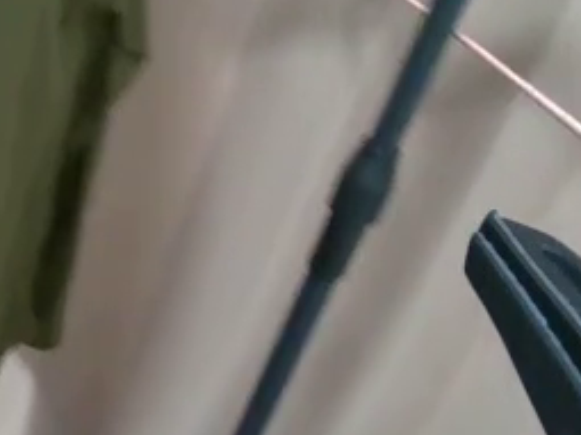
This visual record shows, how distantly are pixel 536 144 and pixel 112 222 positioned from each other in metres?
0.38

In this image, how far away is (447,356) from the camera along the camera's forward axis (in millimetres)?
792

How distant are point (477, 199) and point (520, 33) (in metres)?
0.15

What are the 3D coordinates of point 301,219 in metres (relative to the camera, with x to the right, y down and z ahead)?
(0.008, 0.003, 0.714)

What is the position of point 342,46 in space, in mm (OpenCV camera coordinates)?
(39, -137, 633)

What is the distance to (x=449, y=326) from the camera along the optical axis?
2.535 ft

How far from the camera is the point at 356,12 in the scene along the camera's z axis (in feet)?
2.03

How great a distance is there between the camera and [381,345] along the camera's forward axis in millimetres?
785

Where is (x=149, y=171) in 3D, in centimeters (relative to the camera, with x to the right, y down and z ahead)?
(-13.3, -4.3, 69.4)

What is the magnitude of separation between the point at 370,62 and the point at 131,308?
0.35 m

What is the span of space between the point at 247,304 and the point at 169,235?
10.9cm

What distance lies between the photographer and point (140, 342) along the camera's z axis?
798 millimetres

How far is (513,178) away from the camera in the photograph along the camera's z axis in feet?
2.27

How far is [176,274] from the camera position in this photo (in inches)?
29.64

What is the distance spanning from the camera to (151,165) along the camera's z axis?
0.69m

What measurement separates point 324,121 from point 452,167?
11.8 cm

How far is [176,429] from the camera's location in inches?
33.86

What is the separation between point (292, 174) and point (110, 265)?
0.693 ft
